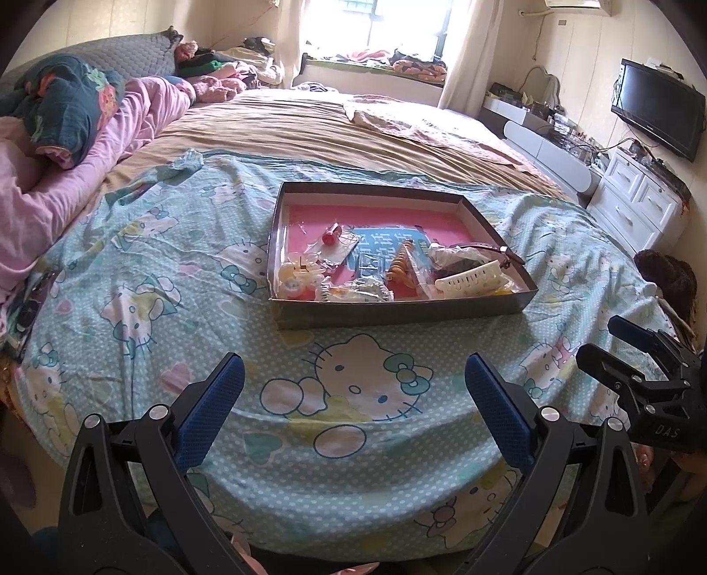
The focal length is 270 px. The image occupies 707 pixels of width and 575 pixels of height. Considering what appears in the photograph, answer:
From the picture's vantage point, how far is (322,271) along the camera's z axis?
0.263 metres

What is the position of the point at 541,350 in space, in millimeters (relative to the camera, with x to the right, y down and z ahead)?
(208, 75, 242)

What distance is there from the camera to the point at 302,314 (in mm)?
227

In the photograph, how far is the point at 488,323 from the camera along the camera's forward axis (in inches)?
10.95

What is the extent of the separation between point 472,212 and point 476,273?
190 millimetres

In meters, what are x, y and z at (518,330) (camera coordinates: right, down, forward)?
(0.196, 0.057, 0.278)

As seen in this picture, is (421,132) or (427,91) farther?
(427,91)

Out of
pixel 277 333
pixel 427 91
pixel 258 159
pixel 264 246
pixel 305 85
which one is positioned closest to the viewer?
pixel 277 333

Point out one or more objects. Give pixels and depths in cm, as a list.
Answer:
- shallow box (398, 310): 24.0 cm
- bed (133, 283): 23.5 cm
- stiff white hair clip (471, 280): 26.3 cm

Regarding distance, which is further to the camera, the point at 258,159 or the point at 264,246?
the point at 258,159

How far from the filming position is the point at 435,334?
0.258 metres

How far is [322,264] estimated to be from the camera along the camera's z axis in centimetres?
29.0

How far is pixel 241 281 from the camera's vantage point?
0.883 ft

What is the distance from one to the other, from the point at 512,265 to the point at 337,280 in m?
0.235

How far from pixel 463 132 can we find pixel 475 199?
80.1 cm

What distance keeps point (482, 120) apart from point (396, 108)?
1.702 m

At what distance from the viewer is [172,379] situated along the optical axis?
0.181 m

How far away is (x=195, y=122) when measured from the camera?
0.769m
